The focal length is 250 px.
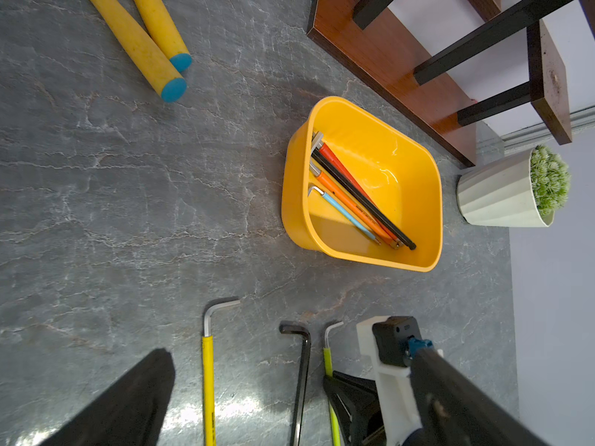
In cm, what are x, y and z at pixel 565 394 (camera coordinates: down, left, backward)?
(35.0, -58.1, -57.1)

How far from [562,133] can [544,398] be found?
54.9cm

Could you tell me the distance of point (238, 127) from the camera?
0.886ft

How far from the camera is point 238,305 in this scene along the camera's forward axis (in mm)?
252

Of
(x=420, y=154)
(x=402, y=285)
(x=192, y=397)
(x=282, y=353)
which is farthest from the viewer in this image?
(x=402, y=285)

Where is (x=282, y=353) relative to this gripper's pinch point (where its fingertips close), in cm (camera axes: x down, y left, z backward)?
(8.4, 1.3, -17.9)

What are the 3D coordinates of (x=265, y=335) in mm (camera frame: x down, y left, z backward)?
(111, 34, -266)

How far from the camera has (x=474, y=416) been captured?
2.56 inches

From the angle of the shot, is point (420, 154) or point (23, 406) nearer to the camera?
point (23, 406)

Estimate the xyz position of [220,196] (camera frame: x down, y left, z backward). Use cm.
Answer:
(-2.5, 7.8, -25.2)

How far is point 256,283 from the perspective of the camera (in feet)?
0.87

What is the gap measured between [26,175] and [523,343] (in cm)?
92.4

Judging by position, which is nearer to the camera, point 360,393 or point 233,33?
point 360,393

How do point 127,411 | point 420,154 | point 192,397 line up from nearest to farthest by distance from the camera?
point 127,411
point 192,397
point 420,154

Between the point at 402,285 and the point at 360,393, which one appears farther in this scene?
the point at 402,285

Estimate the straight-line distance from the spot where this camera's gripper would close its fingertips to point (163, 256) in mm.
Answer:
169

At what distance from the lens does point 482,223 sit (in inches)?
20.79

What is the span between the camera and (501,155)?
723mm

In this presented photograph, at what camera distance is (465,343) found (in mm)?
496

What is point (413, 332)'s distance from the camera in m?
0.21

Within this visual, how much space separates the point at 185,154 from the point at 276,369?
8.99 inches

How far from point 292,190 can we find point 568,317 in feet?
2.38

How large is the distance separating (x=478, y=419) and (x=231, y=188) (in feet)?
0.78

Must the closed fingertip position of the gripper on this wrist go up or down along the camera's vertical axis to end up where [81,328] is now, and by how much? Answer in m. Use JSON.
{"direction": "down", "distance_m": 0.025}

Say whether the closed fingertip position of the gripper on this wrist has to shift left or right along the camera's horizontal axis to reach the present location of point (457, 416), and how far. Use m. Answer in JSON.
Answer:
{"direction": "right", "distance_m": 0.048}

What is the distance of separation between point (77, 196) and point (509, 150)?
38.74 inches

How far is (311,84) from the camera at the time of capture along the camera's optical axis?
336 mm
